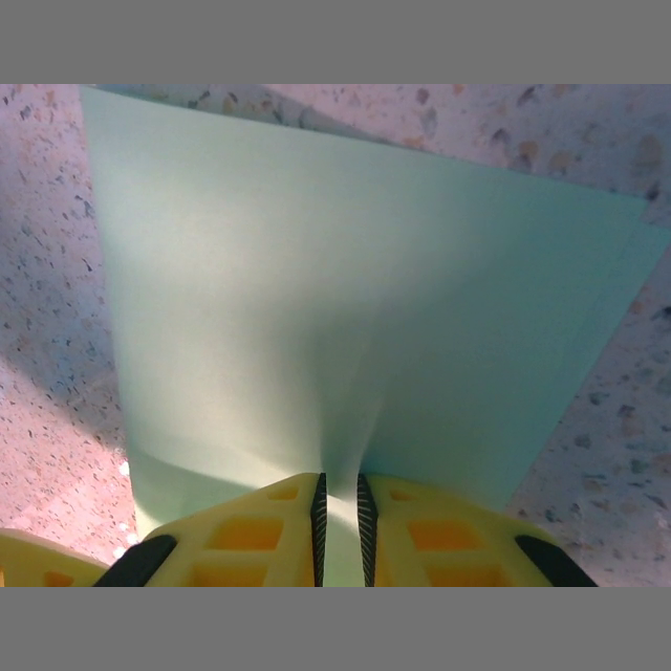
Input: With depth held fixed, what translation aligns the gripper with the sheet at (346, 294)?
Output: 0.0 cm to the right, 4.7 cm up
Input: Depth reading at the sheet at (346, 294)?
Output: 7.2 cm
